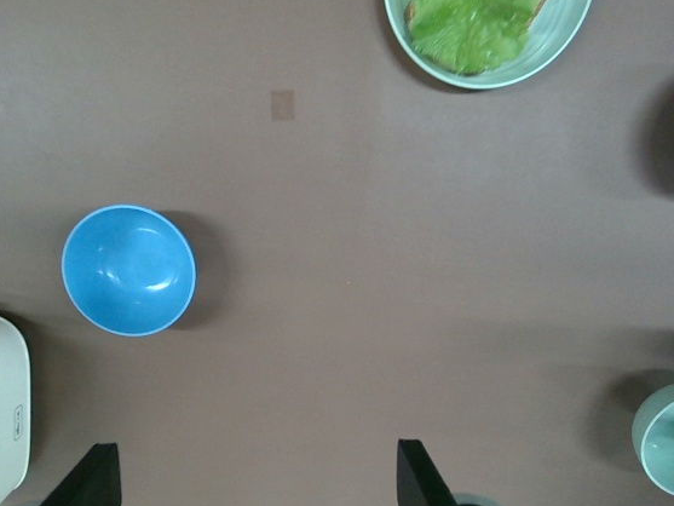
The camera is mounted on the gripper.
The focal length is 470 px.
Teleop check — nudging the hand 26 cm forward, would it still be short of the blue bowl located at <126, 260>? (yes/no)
Yes.
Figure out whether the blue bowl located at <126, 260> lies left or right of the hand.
Left.
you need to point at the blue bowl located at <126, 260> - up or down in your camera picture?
Up.
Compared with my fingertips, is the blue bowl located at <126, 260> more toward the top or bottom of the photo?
Top.
